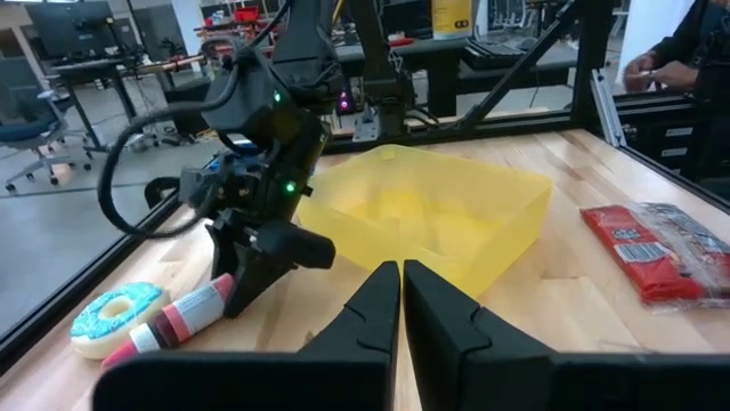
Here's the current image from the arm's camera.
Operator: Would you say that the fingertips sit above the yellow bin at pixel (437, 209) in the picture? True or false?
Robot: False.
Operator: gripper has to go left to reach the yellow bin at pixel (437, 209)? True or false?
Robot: False
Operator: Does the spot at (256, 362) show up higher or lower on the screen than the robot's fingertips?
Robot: In the photo, the spot at (256, 362) appears lower than the robot's fingertips.
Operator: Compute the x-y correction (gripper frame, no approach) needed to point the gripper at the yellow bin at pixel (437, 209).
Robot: It's 8.2 centimeters to the right and 11.5 centimeters down.
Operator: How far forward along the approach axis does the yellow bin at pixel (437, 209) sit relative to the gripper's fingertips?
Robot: 37.1 centimeters along the approach axis.
